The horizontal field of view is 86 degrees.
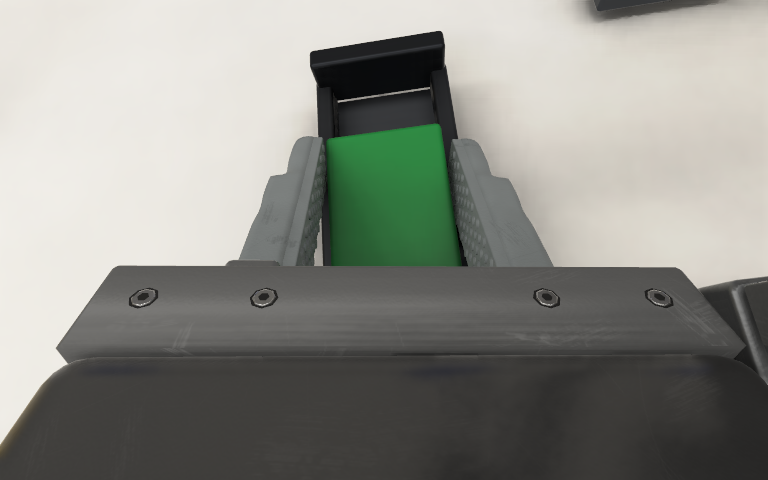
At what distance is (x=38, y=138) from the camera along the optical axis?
0.24m

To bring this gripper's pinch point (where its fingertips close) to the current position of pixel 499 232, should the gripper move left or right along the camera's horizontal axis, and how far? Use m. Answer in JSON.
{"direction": "right", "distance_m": 0.030}

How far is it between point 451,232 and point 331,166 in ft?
0.17

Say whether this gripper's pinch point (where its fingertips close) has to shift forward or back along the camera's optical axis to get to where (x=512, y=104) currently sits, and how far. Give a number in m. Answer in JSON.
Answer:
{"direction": "forward", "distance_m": 0.050}

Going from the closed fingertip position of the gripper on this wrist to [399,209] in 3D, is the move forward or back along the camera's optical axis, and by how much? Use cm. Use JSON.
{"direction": "back", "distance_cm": 1.8}

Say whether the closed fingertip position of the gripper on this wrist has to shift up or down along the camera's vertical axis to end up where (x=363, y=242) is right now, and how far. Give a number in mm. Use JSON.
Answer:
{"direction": "down", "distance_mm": 32}

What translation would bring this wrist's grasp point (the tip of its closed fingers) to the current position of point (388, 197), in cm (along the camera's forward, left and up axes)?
(-1.7, 0.0, -1.6)

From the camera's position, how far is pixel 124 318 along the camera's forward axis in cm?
6.8

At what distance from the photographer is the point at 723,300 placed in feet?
0.23

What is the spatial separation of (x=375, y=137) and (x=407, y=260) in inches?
1.94

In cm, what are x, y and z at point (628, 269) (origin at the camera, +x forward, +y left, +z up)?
(8.0, -4.8, -0.6)

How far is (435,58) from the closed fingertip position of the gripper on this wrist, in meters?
0.06

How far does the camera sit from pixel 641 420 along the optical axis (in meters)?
0.06

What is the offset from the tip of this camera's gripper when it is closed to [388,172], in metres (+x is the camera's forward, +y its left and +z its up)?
(-0.013, 0.000, -0.007)

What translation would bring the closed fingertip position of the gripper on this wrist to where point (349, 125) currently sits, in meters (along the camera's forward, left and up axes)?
(0.044, 0.018, 0.026)

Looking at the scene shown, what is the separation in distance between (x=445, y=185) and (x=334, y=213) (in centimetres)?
4.0

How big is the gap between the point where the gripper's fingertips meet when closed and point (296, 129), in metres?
0.08

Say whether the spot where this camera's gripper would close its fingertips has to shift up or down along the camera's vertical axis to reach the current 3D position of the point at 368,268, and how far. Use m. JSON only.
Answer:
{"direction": "down", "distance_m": 0.037}

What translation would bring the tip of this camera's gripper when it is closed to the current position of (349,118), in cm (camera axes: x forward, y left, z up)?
(4.5, 1.8, 3.0)

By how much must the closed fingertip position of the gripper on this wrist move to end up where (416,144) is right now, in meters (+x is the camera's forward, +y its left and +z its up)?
(-0.011, -0.011, 0.004)
